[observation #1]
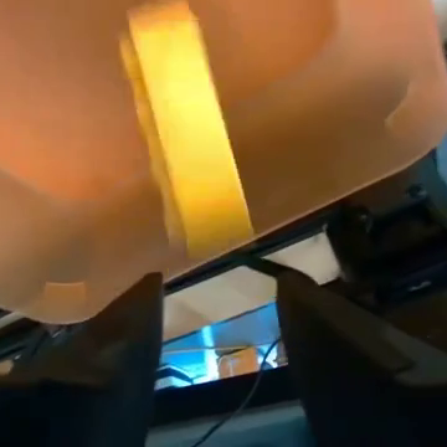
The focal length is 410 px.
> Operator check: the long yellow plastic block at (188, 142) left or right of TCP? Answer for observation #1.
Left
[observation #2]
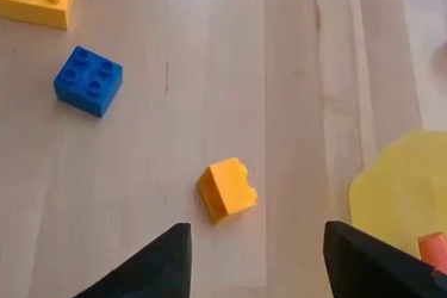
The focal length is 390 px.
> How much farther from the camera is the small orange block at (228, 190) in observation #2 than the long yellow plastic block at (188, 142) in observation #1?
4.9 inches
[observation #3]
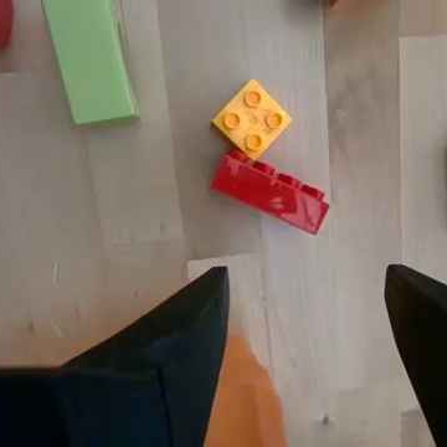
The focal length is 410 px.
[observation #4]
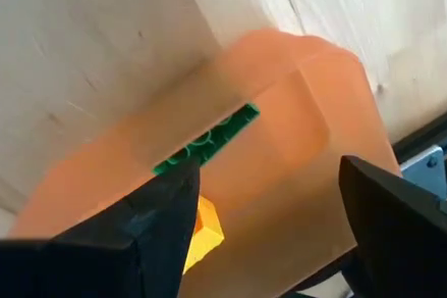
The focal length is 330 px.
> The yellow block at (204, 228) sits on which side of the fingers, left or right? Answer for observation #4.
Left
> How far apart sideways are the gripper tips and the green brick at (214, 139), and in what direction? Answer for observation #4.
1.0 inches to the left
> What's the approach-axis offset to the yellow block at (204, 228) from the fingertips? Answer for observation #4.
About 2.6 inches
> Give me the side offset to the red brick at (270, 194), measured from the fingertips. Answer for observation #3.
0.4 inches to the left
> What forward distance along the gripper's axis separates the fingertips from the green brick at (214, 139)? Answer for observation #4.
About 2.2 inches
